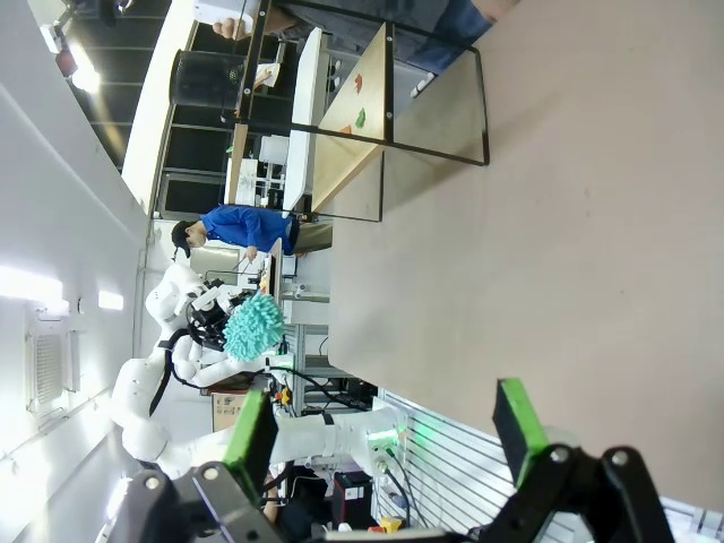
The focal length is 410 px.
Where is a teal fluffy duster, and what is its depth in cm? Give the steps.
Position in the image: (255, 327)
Endpoints: (238, 308), (265, 349)
Apparent size = sqrt((265 - 238)^2 + (349 - 308)^2) = 49 px
Physical size: about 10.3 cm
Depth = focal length * physical size / apparent size = 410 * 10.3 / 49 = 86.2 cm
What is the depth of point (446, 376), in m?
0.612
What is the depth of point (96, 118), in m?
4.593
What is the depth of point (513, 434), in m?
0.111
